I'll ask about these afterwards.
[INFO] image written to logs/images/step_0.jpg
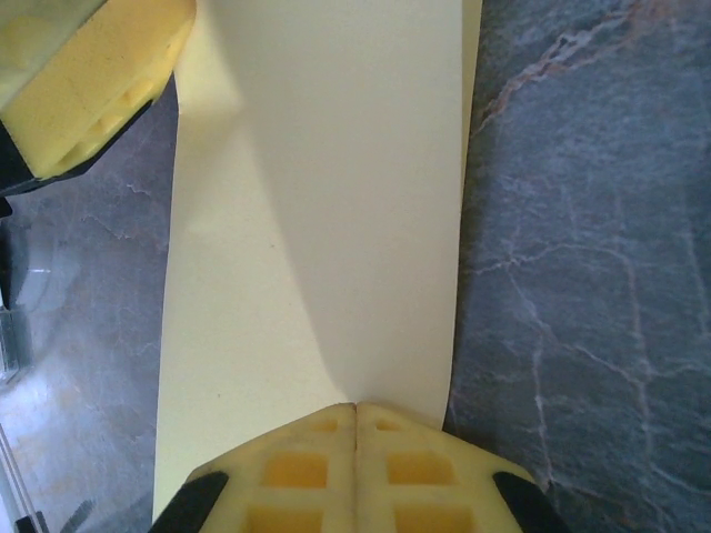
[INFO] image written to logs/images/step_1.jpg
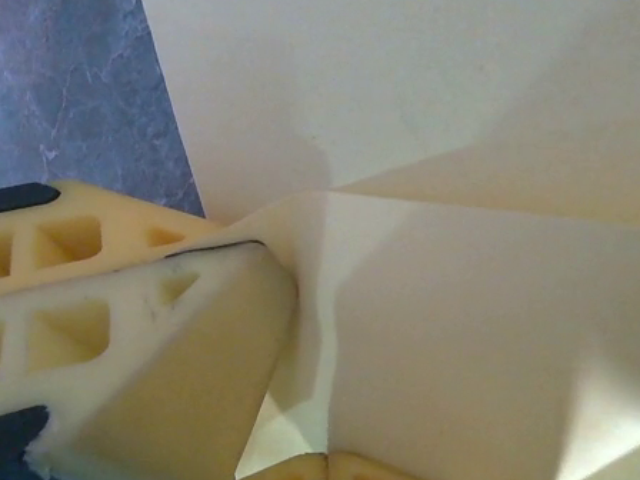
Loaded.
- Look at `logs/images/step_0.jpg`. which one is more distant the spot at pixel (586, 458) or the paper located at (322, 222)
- The paper located at (322, 222) is the farther one.
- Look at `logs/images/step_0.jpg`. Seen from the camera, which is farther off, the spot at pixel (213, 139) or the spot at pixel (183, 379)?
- The spot at pixel (183, 379).
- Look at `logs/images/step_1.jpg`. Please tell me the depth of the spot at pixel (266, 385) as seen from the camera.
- Estimated at 8.6cm.
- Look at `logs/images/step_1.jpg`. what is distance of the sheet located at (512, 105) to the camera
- Maybe 5.6cm.
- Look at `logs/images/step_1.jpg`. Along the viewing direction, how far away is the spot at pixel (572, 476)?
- That's 5.9cm.
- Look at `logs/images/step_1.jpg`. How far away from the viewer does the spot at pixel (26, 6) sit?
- 14.5cm.
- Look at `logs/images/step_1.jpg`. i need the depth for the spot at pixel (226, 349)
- The spot at pixel (226, 349) sits about 7.6cm away.
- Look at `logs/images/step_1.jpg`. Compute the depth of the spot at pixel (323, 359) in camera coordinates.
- Somewhere near 8.6cm.
